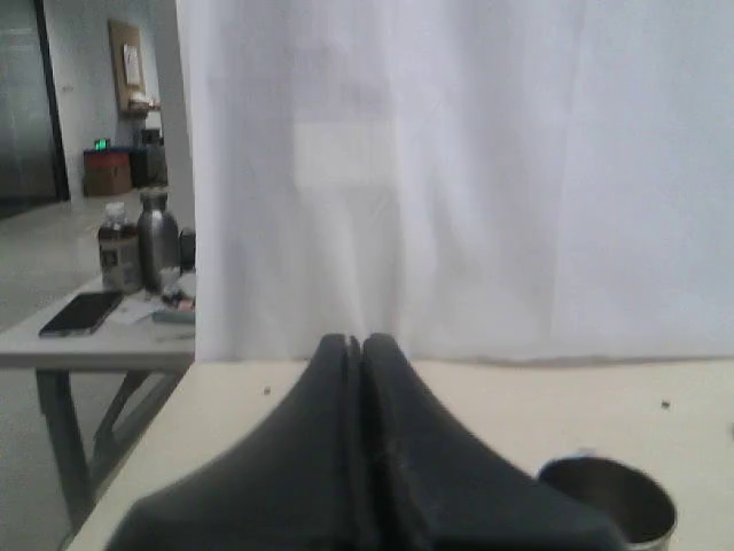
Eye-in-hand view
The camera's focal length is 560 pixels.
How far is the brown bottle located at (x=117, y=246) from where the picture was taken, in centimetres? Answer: Around 103.0 centimetres.
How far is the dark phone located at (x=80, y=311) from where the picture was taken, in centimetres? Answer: Around 93.9 centimetres.
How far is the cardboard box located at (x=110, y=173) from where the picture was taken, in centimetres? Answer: Around 473.4 centimetres.
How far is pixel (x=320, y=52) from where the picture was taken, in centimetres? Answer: Around 62.2 centimetres.
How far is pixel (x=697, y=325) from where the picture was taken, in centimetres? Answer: Around 69.6 centimetres.
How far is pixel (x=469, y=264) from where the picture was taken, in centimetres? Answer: Around 67.9 centimetres.
